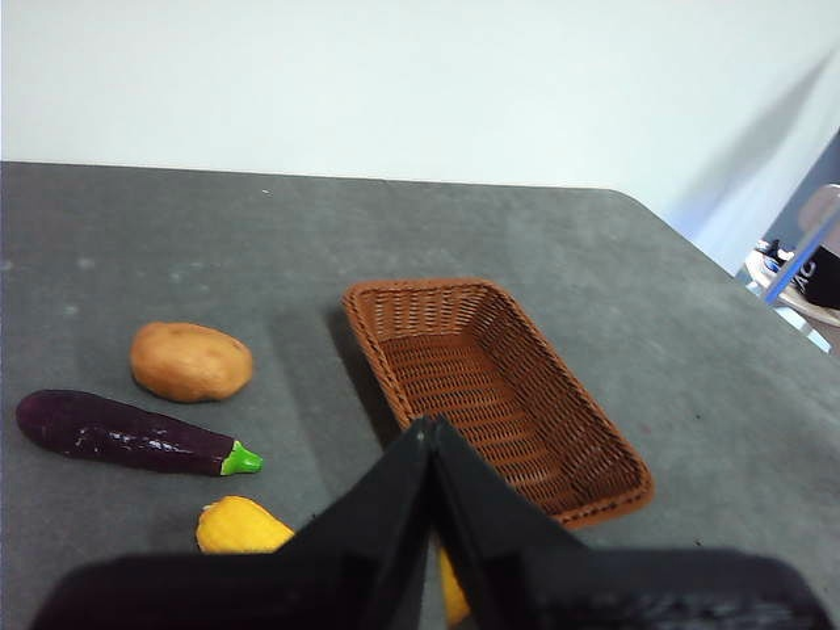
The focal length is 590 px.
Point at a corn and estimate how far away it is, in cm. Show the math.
Location: (234, 525)
Edge pixels: (198, 525), (285, 525)
Apparent size = 285 − 198 = 87 px
Actual size ≈ 5.4 cm
Distance = focal length × actual size / apparent size = 590 × 5.4 / 87 = 36.6 cm
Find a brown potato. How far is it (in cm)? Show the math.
Location: (185, 361)
Edge pixels: (189, 401), (193, 325)
Apparent size = √((193 − 189)² + (401 − 325)²) = 76 px
Actual size ≈ 6.1 cm
Distance = focal length × actual size / apparent size = 590 × 6.1 / 76 = 47.4 cm
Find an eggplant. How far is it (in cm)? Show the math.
Location: (83, 425)
Edge pixels: (131, 467), (145, 411)
Apparent size = √((145 − 131)² + (467 − 411)²) = 58 px
Actual size ≈ 3.9 cm
Distance = focal length × actual size / apparent size = 590 × 3.9 / 58 = 39.7 cm
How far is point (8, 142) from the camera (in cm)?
65.6
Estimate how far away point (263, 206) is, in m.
0.756
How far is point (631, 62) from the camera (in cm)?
98.8
